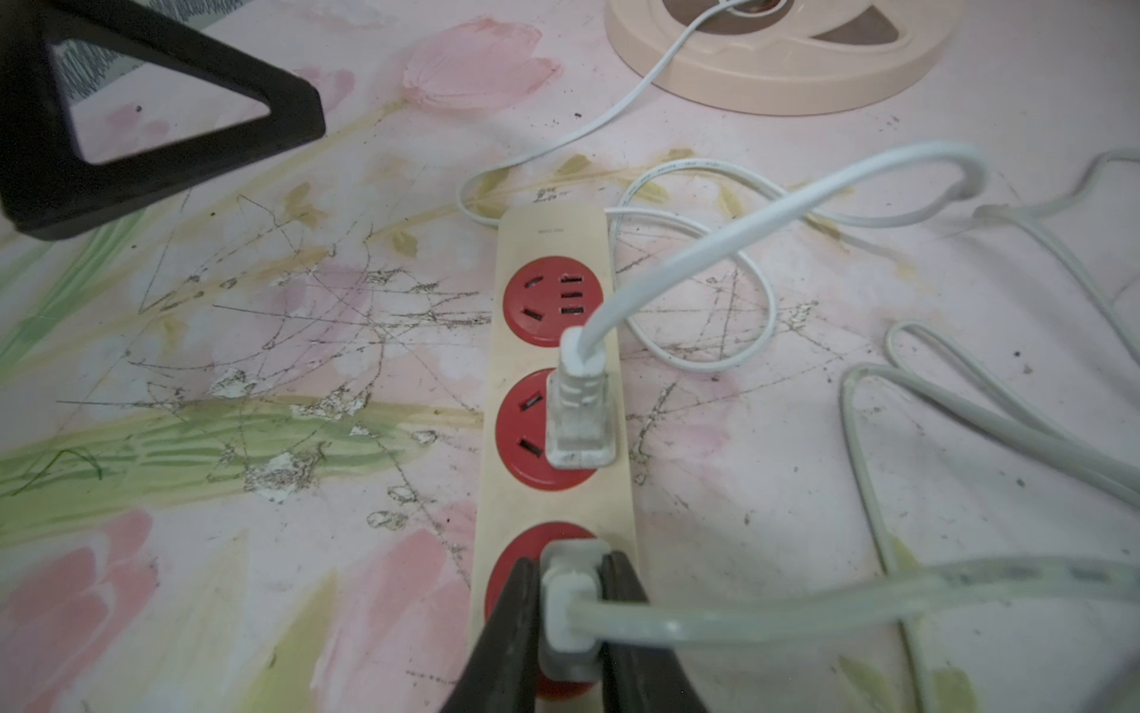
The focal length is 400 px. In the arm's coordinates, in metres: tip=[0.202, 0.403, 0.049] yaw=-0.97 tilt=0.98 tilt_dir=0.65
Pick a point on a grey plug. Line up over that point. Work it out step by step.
Grey plug: at (570, 622)
Where the gripper would land: (567, 576)
Error right in the image ≈ 0.002 m
Error up in the image ≈ -0.008 m
Image right, in the arm's axes = (cos(yaw), sin(yaw)) = (cos(-0.97), sin(-0.97)) = (0.565, -0.825)
Image up, in the arm's axes = (-sin(yaw), cos(yaw)) = (0.825, 0.565)
Move = error right × image right + error up × image up = 0.002 × (0.565, -0.825) + (-0.008) × (0.825, 0.565) = (-0.005, -0.006) m
Target = tip + move = (0.202, 0.403) + (-0.005, -0.006) = (0.197, 0.397) m
Distance to move = √((-0.005)² + (-0.006)²) = 0.008 m
Lined up before the move (within 0.02 m)? 0.008 < 0.02, so yes
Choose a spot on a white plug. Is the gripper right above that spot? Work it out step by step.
White plug: at (579, 407)
Where the gripper would land: (567, 576)
Error right in the image ≈ 0.004 m
Error up in the image ≈ 0.032 m
Image right, in the arm's axes = (cos(yaw), sin(yaw)) = (cos(-0.97), sin(-0.97)) = (0.565, -0.825)
Image up, in the arm's axes = (-sin(yaw), cos(yaw)) = (0.825, 0.565)
Move = error right × image right + error up × image up = 0.004 × (0.565, -0.825) + 0.032 × (0.825, 0.565) = (0.029, 0.015) m
Target = tip + move = (0.202, 0.403) + (0.029, 0.015) = (0.231, 0.418) m
Distance to move = √(0.029² + 0.015²) = 0.033 m
Lined up (within 0.02 m)? 0.033 ≥ 0.02, so no
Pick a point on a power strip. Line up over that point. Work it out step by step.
Power strip: at (553, 238)
Where the gripper would land: (567, 576)
Error right in the image ≈ -0.007 m
Error up in the image ≈ 0.113 m
Image right, in the arm's axes = (cos(yaw), sin(yaw)) = (cos(-0.97), sin(-0.97)) = (0.565, -0.825)
Image up, in the arm's axes = (-sin(yaw), cos(yaw)) = (0.825, 0.565)
Move = error right × image right + error up × image up = -0.007 × (0.565, -0.825) + 0.113 × (0.825, 0.565) = (0.089, 0.070) m
Target = tip + move = (0.202, 0.403) + (0.089, 0.070) = (0.291, 0.473) m
Distance to move = √(0.089² + 0.070²) = 0.113 m
Lined up before the move (within 0.02 m)? 0.113 ≥ 0.02, so no
